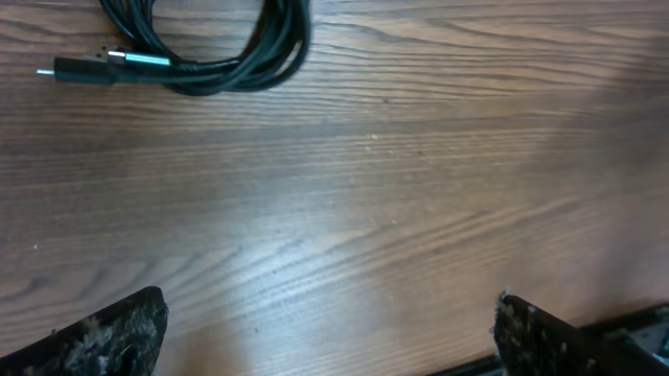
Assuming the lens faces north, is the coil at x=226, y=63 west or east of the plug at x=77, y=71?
East
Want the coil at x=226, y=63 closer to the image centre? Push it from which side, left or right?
Left
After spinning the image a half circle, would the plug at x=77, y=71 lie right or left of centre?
Right
